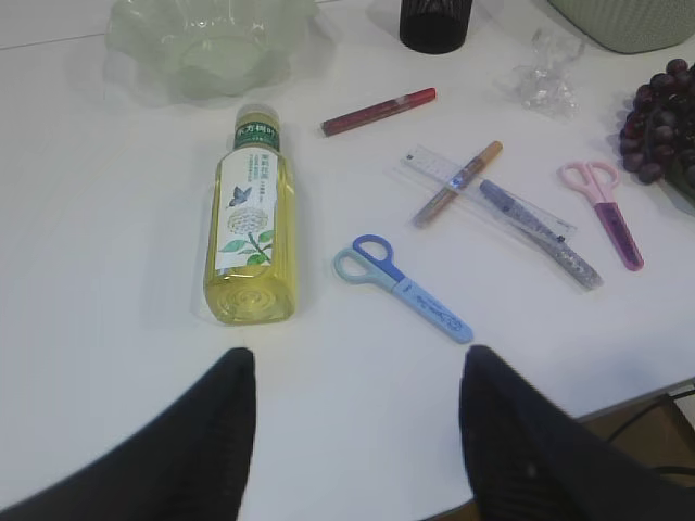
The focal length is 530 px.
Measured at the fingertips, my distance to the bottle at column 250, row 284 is 9.6 inches.
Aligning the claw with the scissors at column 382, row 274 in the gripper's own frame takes 0.9 inches to the right and 4.0 inches down.
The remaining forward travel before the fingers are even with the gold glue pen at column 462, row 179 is 14.6 inches.
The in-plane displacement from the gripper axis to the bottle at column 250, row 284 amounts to 2.7 inches to the left and 3.2 inches down.
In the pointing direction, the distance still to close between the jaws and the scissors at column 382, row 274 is 11.1 inches.
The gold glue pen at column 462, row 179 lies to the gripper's right.
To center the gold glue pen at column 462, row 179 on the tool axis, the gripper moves 3.9 inches to the right and 1.9 inches down.
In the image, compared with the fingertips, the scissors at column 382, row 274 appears higher.
